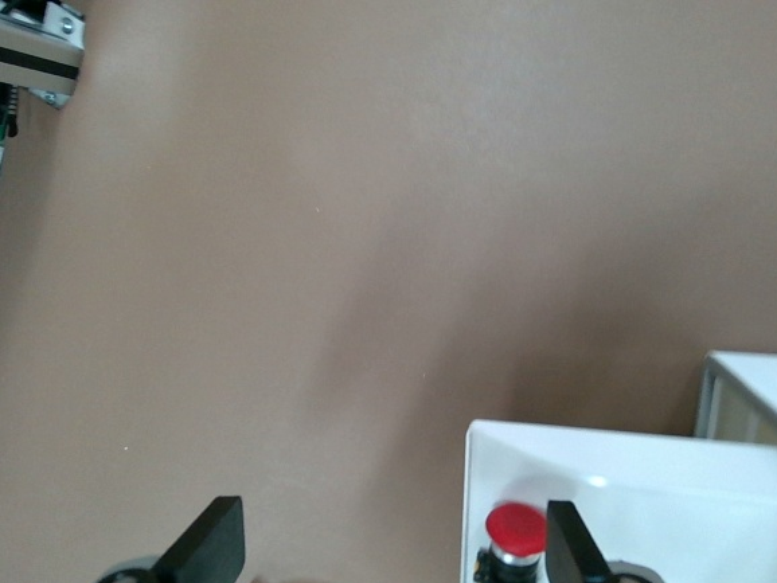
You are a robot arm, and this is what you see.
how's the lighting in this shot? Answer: it's soft and fairly even, with blurry shadows and a faint shine on the surface.
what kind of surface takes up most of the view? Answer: it's a plain, smooth brownish-beige surface with a slight sheen.
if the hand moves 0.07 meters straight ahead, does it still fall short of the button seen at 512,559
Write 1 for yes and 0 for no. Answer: 1
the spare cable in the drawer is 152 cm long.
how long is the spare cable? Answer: the spare cable is 152 cm long.
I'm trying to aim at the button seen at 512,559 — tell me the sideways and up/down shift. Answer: Right: 0.057 meters / down: 0.087 meters
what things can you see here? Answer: a white tray or box, a red-topped button-like part, black gripper fingers, a pale box-like object and some metal framing
